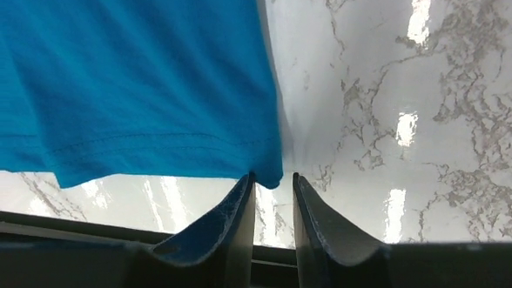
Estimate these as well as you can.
The gap between the jaw tips and the blue cloth at (136, 73) is about 3 inches.
